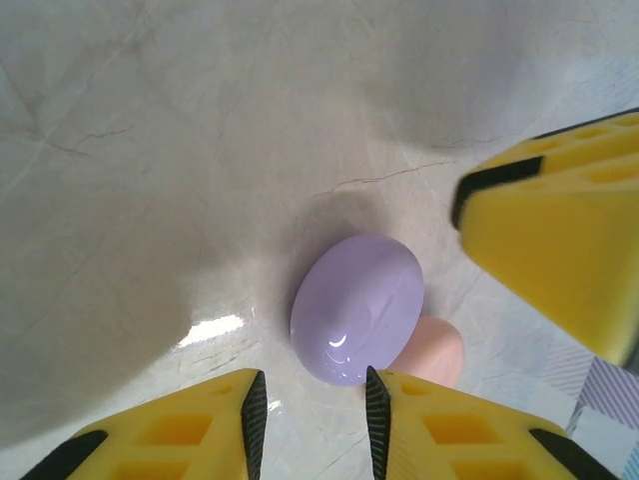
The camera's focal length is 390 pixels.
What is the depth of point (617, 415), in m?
0.608
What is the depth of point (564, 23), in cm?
18.1
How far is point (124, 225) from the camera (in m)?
0.080
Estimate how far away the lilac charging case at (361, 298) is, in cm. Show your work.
Physical size ≈ 4.6 cm
Opposite edges: (321, 379), (391, 239)
Size in the image = √((391 - 321)² + (379 - 239)²) = 157 px
Depth = focal length × physical size / size in the image = 390 × 4.6 / 157 = 11.4 cm
